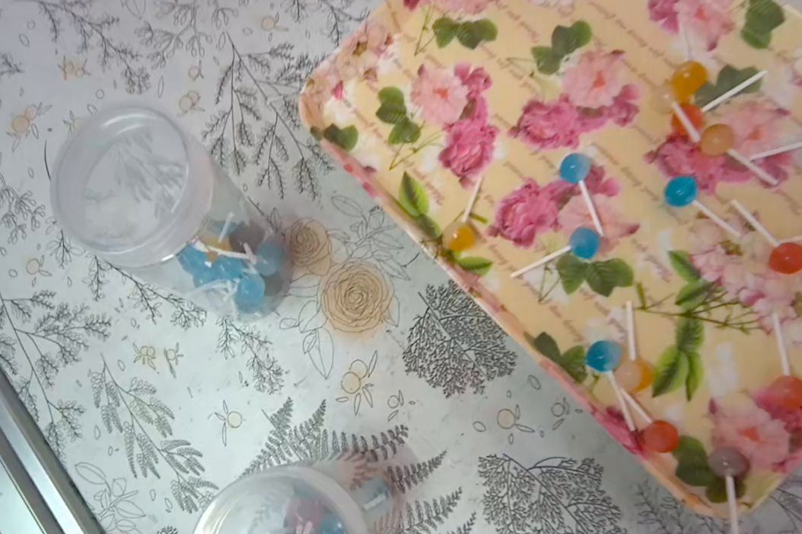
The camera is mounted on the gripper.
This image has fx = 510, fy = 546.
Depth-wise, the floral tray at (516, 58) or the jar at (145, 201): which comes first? The jar is the nearer one.
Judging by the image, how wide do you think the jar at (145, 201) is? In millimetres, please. That'd be about 47 millimetres.
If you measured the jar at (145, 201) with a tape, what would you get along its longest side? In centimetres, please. around 12.0 centimetres
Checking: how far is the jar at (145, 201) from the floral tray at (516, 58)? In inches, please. Close to 8.7 inches.
